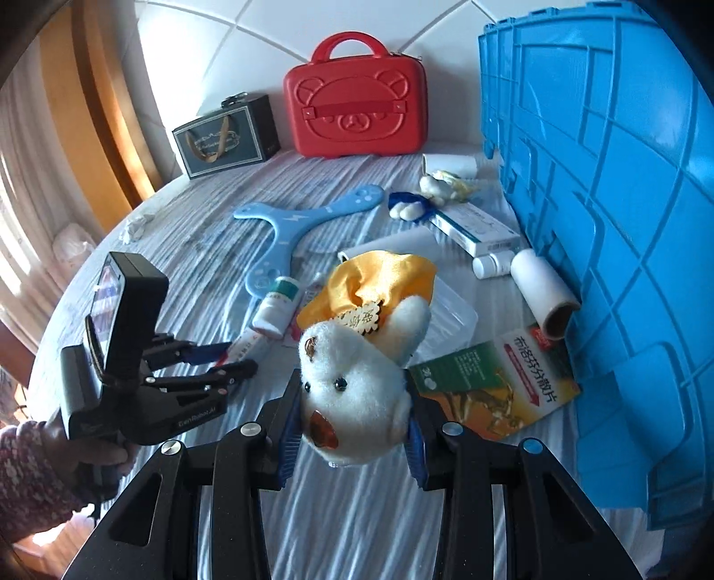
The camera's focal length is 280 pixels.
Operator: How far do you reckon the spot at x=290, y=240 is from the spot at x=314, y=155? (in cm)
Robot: 30.9
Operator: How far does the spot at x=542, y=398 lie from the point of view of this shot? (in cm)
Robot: 17.4
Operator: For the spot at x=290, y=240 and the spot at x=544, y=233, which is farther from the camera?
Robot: spot at x=290, y=240
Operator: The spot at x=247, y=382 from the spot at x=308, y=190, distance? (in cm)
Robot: 36.6
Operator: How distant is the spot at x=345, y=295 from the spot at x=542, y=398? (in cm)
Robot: 18.4
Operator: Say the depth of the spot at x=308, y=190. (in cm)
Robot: 47.1
